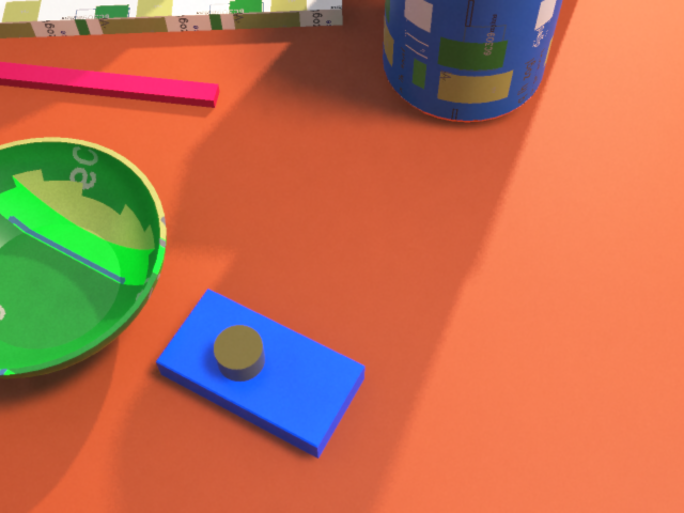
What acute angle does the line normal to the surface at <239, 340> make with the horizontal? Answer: 90°
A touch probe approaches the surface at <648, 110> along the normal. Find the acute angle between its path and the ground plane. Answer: 90°
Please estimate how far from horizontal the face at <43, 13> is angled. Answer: 0°
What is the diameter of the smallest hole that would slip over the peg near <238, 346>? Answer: 16 millimetres
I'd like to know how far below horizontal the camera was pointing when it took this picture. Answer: 58°
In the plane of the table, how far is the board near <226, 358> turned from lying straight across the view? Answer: 29°
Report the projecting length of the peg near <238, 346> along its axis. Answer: 10 millimetres
